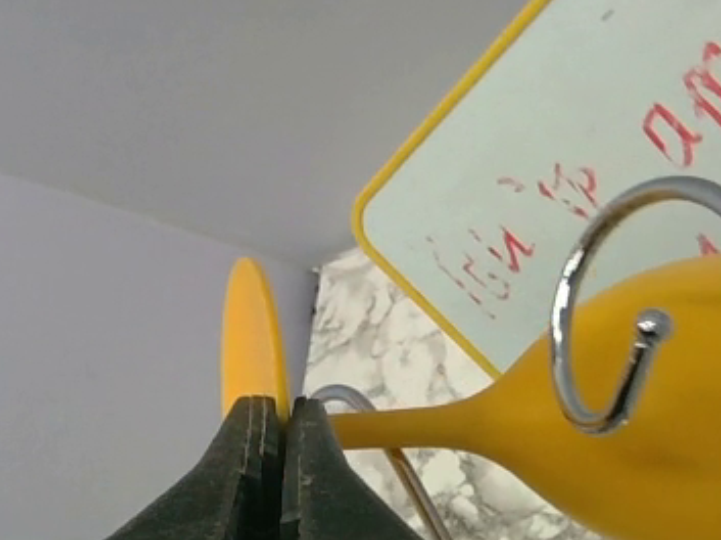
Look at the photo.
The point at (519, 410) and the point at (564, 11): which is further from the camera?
The point at (564, 11), by depth.
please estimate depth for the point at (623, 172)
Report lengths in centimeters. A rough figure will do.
That's 37cm.
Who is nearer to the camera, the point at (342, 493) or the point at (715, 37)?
Should be the point at (342, 493).
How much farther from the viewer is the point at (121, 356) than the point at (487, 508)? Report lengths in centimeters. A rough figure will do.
25cm.
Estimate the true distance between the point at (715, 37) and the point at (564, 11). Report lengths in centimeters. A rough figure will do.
I get 6cm.
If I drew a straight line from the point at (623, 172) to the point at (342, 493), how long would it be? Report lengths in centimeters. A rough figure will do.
About 31cm apart.
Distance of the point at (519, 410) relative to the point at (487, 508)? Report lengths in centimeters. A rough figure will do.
Close to 48cm.
